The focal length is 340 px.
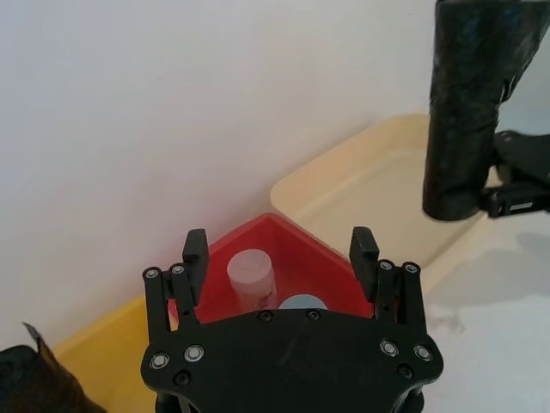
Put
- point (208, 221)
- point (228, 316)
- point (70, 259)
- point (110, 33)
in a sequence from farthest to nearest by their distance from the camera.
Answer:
point (208, 221) > point (228, 316) > point (70, 259) > point (110, 33)

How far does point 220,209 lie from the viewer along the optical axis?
489 millimetres

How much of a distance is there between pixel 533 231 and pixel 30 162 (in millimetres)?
626

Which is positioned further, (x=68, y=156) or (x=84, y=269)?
(x=84, y=269)

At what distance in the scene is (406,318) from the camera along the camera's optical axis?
5.07 inches

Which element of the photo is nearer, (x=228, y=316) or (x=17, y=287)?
(x=17, y=287)

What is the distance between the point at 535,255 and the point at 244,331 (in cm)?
49.1

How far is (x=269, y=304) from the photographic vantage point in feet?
1.296

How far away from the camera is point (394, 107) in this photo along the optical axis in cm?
67.5

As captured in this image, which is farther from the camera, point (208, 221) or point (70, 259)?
point (208, 221)

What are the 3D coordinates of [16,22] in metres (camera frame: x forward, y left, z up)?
(0.274, 0.210, 0.151)

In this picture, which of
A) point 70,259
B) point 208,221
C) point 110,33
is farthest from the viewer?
point 208,221

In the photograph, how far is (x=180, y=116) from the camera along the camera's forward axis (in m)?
0.397

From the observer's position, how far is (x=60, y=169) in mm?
335

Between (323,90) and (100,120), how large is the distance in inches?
13.11

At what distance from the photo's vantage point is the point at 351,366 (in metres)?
0.099

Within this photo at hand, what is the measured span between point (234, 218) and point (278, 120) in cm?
16.1

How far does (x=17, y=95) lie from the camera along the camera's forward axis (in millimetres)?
292

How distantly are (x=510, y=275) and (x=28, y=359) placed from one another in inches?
20.06

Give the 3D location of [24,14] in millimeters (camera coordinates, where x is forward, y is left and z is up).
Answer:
(275, 205, 159)

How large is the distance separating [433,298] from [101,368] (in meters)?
0.393

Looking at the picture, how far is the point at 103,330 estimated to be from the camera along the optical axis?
1.178 ft

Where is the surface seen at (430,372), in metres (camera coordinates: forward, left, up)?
(0.098, -0.045, -0.048)
